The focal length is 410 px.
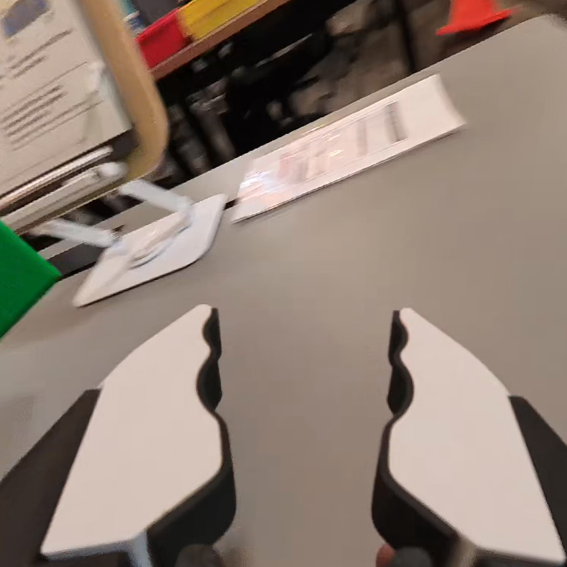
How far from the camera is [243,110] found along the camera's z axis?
2.328 meters

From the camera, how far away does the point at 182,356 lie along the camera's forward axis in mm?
103

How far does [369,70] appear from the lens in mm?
3084

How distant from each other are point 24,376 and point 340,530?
1.551 feet

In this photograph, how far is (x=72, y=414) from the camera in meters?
0.085

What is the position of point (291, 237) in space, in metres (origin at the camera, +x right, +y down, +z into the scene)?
(0.011, -0.046, 0.461)

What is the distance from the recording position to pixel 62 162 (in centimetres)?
45.4

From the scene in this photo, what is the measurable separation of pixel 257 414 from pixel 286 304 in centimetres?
11.3

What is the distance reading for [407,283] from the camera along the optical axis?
12.72 inches

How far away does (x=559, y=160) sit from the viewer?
34.4cm

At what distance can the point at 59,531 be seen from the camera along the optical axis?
61mm

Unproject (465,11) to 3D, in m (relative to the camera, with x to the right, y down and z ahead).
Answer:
(1.066, -1.543, 2.553)

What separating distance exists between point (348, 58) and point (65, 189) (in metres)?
3.481

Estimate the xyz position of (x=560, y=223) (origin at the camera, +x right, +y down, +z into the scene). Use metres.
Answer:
(0.199, -0.041, 0.293)

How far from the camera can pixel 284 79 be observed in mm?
2107
